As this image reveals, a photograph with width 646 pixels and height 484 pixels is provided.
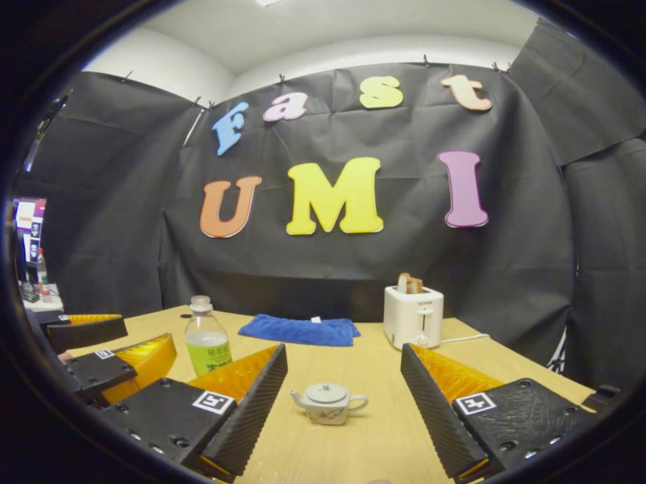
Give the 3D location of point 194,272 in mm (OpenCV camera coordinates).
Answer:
(-617, 150, 997)

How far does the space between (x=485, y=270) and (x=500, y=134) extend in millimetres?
605

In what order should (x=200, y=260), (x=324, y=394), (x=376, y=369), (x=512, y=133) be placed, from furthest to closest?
(x=200, y=260), (x=512, y=133), (x=376, y=369), (x=324, y=394)

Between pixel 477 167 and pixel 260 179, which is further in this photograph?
pixel 260 179

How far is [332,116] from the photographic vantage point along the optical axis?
937 mm

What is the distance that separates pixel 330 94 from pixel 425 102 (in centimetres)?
46.2

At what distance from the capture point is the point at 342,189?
846 mm

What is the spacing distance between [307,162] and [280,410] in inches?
36.43

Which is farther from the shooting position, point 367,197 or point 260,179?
point 260,179

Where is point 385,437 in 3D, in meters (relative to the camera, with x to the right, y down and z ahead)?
(0.072, 0.274, 0.185)

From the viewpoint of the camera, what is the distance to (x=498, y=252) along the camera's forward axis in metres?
0.64

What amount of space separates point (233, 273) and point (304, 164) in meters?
0.58

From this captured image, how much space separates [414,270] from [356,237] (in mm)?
233

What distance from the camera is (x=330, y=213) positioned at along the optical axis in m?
0.85

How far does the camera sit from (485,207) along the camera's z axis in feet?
2.11

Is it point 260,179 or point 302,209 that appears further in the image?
point 260,179

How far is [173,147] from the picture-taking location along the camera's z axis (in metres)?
1.17

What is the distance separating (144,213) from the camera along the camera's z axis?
1.00m

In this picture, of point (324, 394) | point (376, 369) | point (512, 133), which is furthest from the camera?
point (512, 133)

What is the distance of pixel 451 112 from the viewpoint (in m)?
0.73

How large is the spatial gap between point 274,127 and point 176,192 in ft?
2.20

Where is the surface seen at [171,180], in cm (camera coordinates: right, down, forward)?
(-91.5, -44.2, 116.1)

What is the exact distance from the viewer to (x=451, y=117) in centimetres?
72.9
